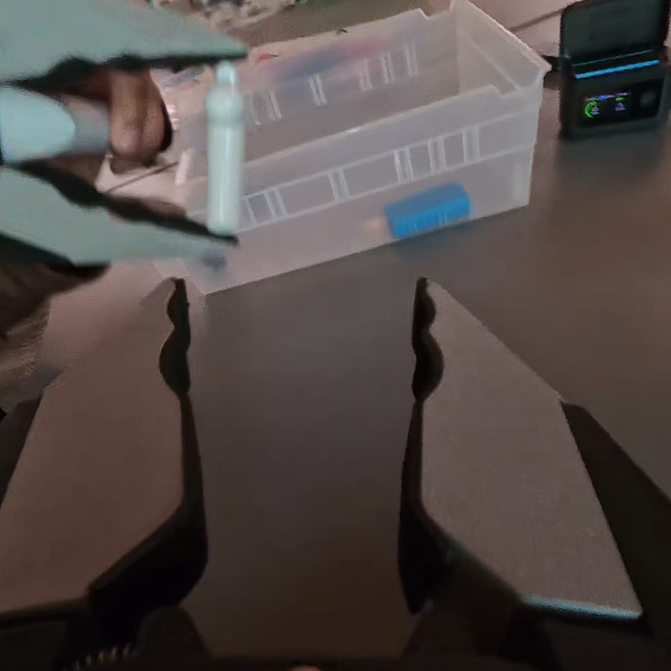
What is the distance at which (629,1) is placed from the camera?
429 mm

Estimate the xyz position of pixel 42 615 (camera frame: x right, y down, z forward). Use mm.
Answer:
(-33, 31, 59)

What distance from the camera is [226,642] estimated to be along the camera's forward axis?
0.791ft

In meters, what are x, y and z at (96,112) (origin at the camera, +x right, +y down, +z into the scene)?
(-0.104, -0.095, 0.222)

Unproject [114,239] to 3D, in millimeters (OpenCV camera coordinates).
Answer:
(-77, -33, 178)

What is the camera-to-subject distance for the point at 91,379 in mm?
93

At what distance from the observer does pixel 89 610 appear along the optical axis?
0.196ft

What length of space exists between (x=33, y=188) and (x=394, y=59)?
41.9cm

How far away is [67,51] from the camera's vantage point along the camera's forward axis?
161mm

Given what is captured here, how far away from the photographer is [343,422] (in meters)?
0.31

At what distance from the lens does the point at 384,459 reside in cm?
28.9

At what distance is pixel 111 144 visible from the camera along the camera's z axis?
0.770 feet

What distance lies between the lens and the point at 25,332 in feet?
6.11

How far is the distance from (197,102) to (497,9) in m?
0.46
